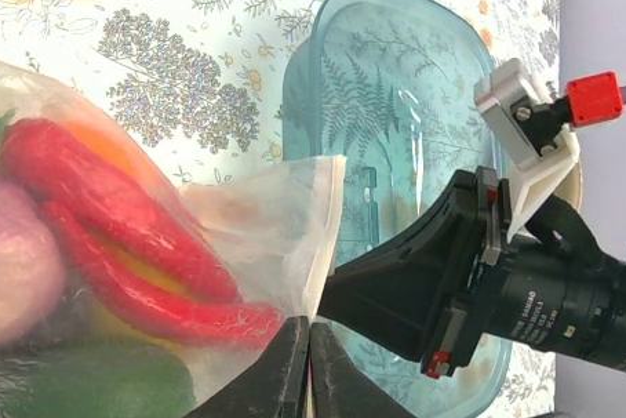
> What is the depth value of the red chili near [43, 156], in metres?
Looks like 0.226 metres.
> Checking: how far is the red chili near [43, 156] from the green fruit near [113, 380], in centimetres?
Somewhere around 9.9 centimetres.
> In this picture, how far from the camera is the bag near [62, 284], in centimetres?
About 23.1 centimetres.
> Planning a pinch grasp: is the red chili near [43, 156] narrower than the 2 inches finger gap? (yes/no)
yes
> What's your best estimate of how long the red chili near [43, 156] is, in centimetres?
I'd say 12.4 centimetres.
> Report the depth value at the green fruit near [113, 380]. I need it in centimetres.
Maybe 23.3 centimetres.
